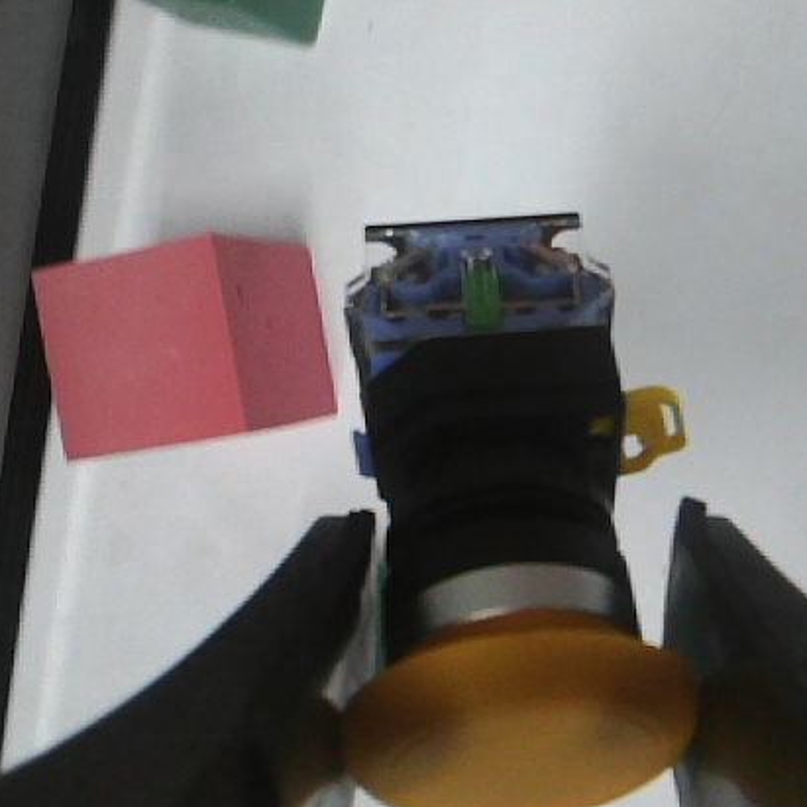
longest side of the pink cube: 8 centimeters
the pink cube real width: 6 centimeters
